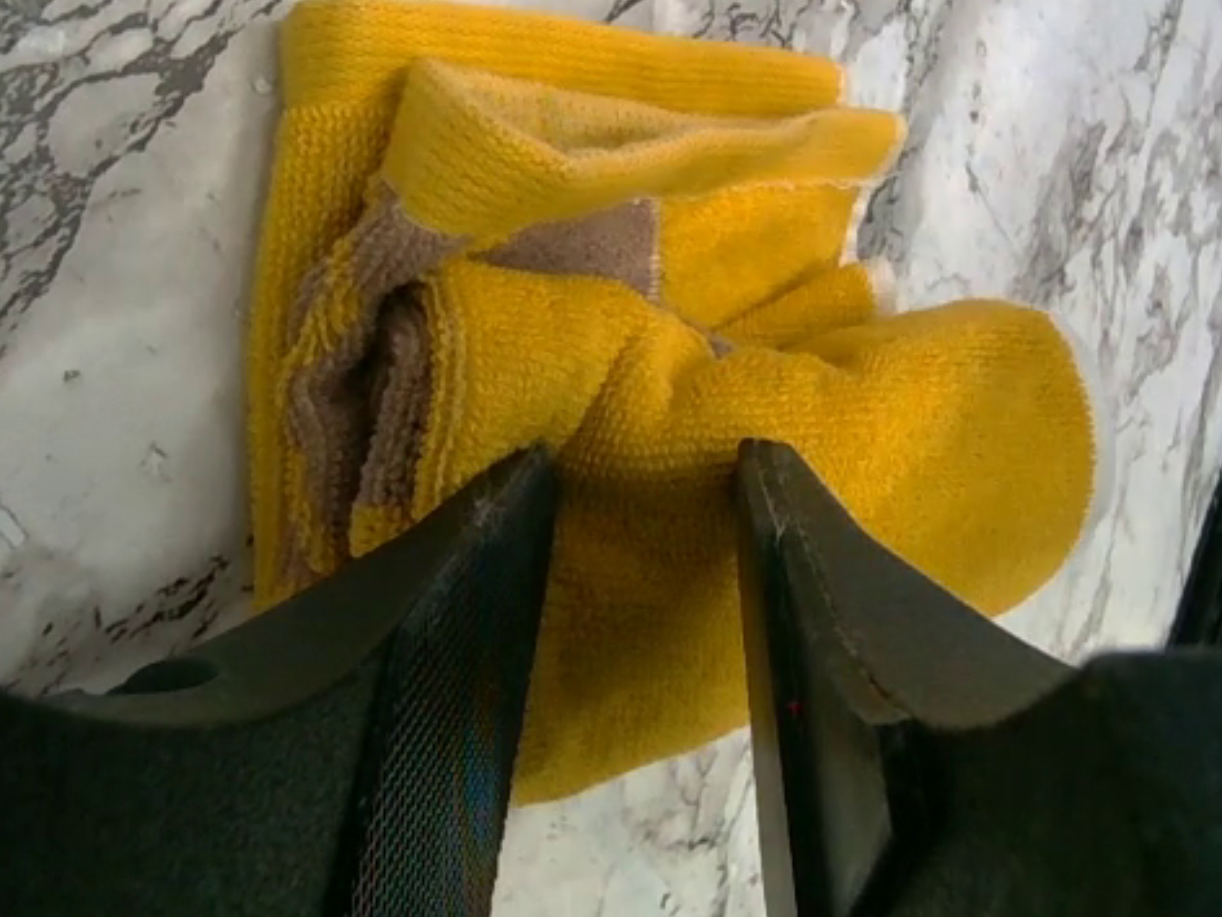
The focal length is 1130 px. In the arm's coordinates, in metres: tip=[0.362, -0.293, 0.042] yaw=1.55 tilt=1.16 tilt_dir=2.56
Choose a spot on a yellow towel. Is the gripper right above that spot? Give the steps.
Yellow towel: at (723, 389)
Going straight down, the gripper lands at: (636, 464)
Offset right in the picture ≈ 0.007 m
Offset up in the picture ≈ 0.009 m
Picture right, in the arm's axes = (cos(yaw), sin(yaw)) = (cos(1.55), sin(1.55)) = (0.021, 1.000)
Picture up, in the arm's axes = (-sin(yaw), cos(yaw)) = (-1.000, 0.021)
Move = offset right × picture right + offset up × picture up = 0.007 × (0.021, 1.000) + 0.009 × (-1.000, 0.021) = (-0.009, 0.007) m
New position = tip + move = (0.362, -0.293) + (-0.009, 0.007) = (0.353, -0.286) m
Length of the move = √((-0.009)² + 0.007²) = 0.011 m
Lined up (within 0.02 m)? 0.011 < 0.02, so yes
